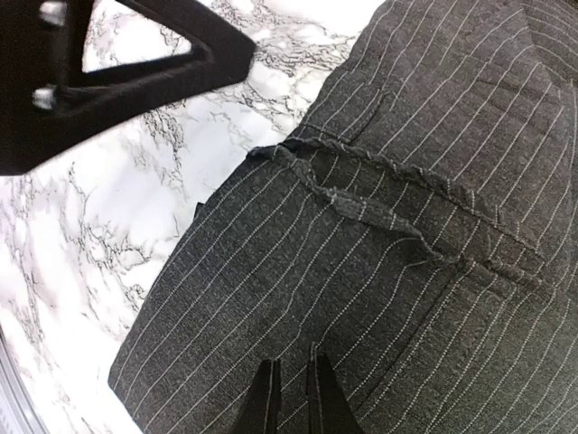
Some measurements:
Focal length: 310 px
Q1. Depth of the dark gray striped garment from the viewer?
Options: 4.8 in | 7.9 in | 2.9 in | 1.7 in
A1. 4.8 in

